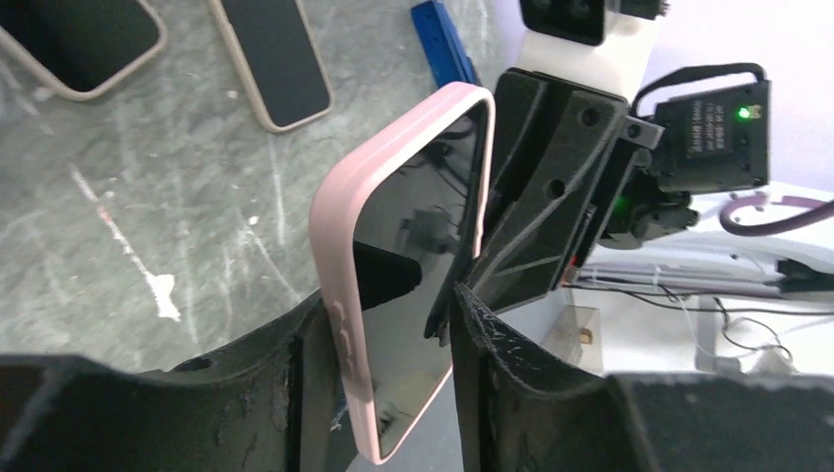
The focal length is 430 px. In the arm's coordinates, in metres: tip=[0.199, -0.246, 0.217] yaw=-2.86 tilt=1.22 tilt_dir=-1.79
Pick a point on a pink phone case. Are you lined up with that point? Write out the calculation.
Pink phone case: at (387, 151)
Spot straight below the gripper: (152, 277)
Error right in the picture ≈ -0.046 m (as if seen from straight overhead; perspective puts the point's pixel right of the landing spot)
Error up in the picture ≈ 0.032 m
Picture right, in the arm's axes = (cos(yaw), sin(yaw)) = (cos(-2.86), sin(-2.86)) = (-0.961, -0.278)
Picture up, in the arm's axes = (-sin(yaw), cos(yaw)) = (0.278, -0.961)
Move = error right × picture right + error up × picture up = -0.046 × (-0.961, -0.278) + 0.032 × (0.278, -0.961) = (0.053, -0.018) m
Target = tip + move = (0.199, -0.246) + (0.053, -0.018) = (0.252, -0.264) m
Length of the move = √(0.053² + (-0.018)²) = 0.056 m
Lined up (within 0.02 m)? 0.056 ≥ 0.02, so no
